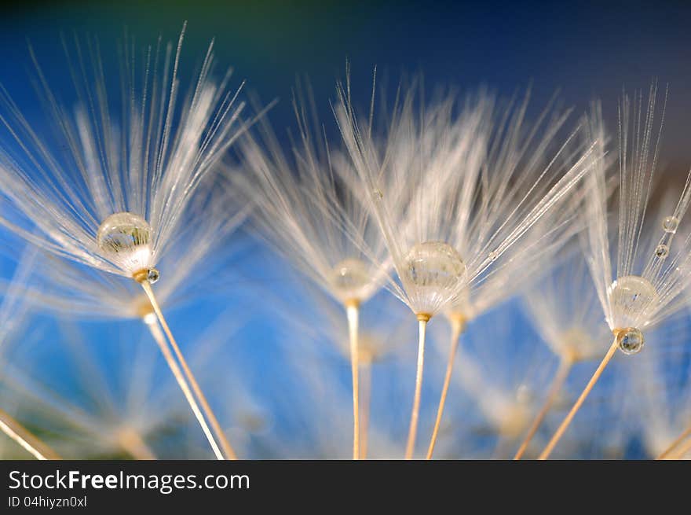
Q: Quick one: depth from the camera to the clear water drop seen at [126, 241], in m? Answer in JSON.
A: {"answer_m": 0.03}
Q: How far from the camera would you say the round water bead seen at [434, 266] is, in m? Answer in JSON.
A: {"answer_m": 0.03}
